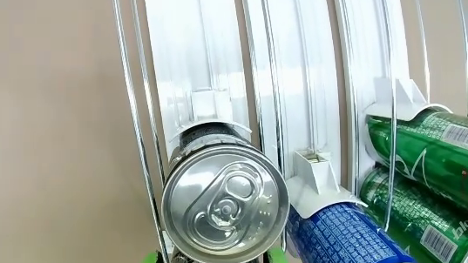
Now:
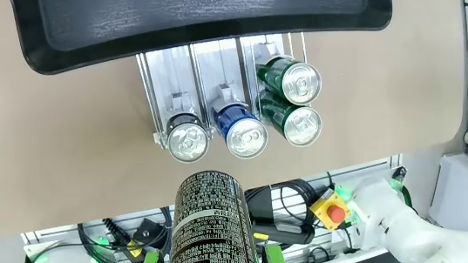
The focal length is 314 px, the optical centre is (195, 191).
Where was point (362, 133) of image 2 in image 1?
out of view
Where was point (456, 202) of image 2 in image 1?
out of view
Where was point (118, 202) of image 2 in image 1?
out of view
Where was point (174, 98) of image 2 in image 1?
hidden
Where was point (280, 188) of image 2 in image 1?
out of view
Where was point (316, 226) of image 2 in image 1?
out of view
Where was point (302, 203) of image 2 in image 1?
out of view
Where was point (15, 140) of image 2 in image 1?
out of view
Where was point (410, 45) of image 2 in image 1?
out of view
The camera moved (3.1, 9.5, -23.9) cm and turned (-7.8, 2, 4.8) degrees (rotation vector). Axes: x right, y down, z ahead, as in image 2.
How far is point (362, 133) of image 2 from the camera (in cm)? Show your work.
Match in image 1: out of view, so can't triangulate
Depth by eye: about 53.7 cm
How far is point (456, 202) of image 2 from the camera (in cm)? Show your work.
Match in image 1: out of view, so can't triangulate
Depth by eye: about 150.5 cm
